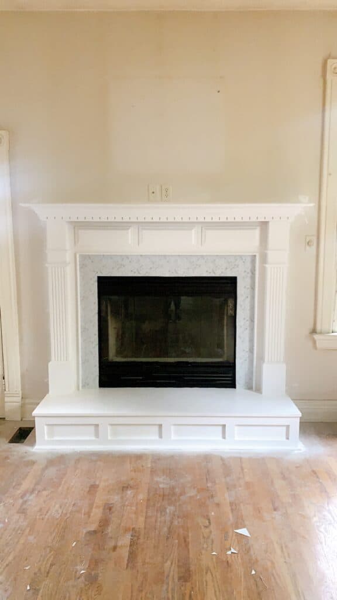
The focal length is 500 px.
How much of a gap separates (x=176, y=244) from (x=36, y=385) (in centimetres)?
138

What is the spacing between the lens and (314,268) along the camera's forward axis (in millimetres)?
3295

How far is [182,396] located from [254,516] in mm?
1035

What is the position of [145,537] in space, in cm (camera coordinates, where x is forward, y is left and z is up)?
(219, 10, -104)

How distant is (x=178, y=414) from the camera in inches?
118

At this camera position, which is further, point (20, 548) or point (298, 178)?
point (298, 178)

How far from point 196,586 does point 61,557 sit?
57 centimetres

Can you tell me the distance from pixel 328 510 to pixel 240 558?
0.59 metres

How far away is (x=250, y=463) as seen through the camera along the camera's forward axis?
2844 mm

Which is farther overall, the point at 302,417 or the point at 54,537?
the point at 302,417

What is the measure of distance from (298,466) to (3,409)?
2.01 metres

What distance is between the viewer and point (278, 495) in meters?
2.52

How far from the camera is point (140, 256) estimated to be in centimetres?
329

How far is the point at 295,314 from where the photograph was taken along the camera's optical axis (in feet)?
11.0

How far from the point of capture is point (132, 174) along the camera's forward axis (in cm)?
318

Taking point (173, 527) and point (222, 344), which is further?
point (222, 344)

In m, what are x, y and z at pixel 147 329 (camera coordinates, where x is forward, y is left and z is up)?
(3.40, 0.14, -0.20)

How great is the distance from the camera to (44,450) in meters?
3.02

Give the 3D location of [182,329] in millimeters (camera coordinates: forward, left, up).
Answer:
(3391, -93, -197)

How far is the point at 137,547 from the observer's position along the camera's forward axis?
6.96 feet

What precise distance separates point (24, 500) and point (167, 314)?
145 centimetres
